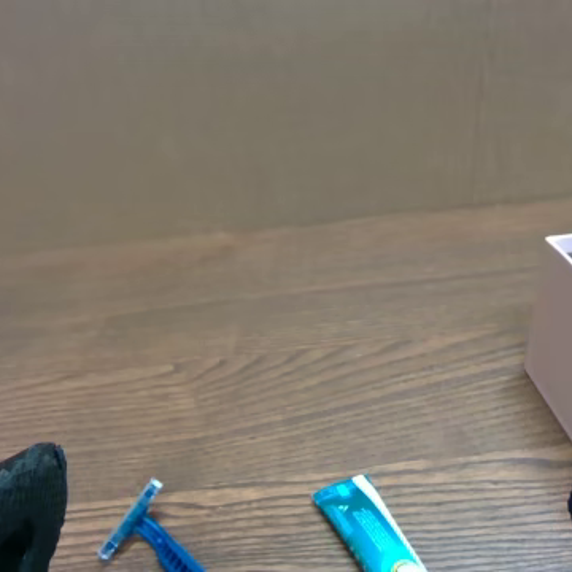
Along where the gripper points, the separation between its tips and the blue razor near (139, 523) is 11.6 centimeters.
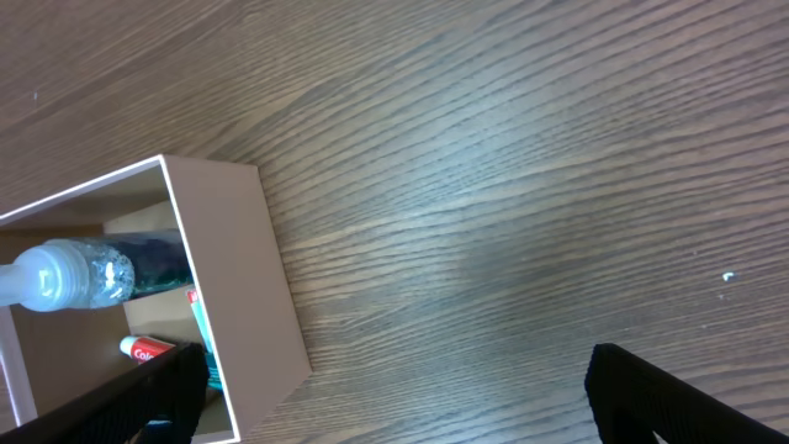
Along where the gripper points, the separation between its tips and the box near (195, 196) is 17.5 centimeters.
